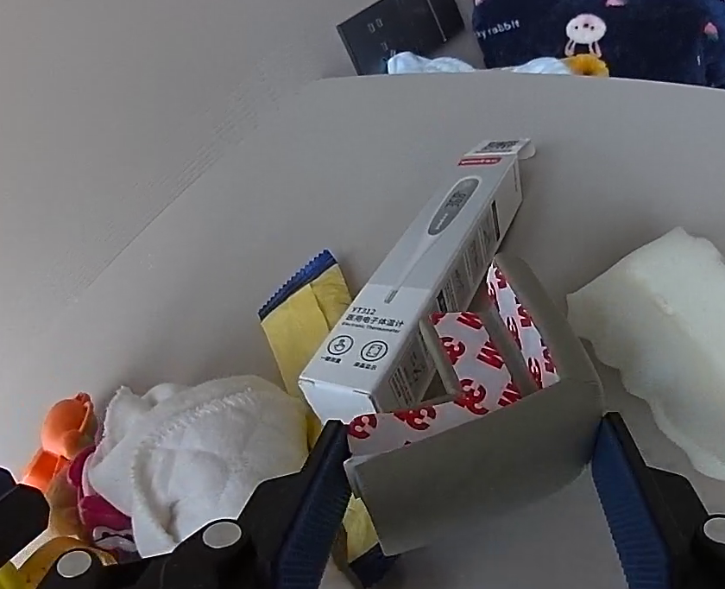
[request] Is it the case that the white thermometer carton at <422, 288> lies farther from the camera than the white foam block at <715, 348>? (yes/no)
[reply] yes
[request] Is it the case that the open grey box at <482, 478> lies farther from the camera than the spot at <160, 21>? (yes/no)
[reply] no
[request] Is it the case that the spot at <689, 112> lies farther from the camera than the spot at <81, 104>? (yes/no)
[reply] no
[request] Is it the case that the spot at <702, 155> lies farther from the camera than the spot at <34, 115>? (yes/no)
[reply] no
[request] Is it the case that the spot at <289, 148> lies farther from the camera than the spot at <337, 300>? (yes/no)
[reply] yes
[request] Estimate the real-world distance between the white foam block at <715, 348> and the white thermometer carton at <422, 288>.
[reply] about 9.3 cm
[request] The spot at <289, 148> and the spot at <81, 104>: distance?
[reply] about 18.3 cm
